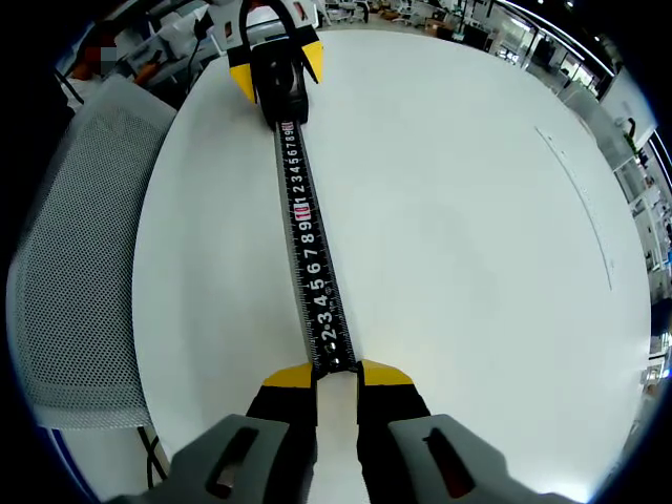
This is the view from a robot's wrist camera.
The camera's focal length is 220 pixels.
### What depth does the camera see the surface at (415, 288) at? Use a full sentence.
In this image, the depth of the surface at (415, 288) is roughly 14.3 cm.

### What depth does the camera see the surface at (281, 200) at? Use a full sentence.
In this image, the depth of the surface at (281, 200) is roughly 15.6 cm.

### What depth does the camera see the surface at (334, 406) at? Use a full sentence.
In this image, the depth of the surface at (334, 406) is roughly 12.0 cm.

### What depth does the camera see the surface at (387, 89) at? Use a full sentence.
In this image, the depth of the surface at (387, 89) is roughly 21.5 cm.

### What depth does the camera see the surface at (371, 246) at? Use a full sentence.
In this image, the depth of the surface at (371, 246) is roughly 15.2 cm.

### What depth does the camera see the surface at (300, 333) at? Use a full sentence.
In this image, the depth of the surface at (300, 333) is roughly 13.4 cm.

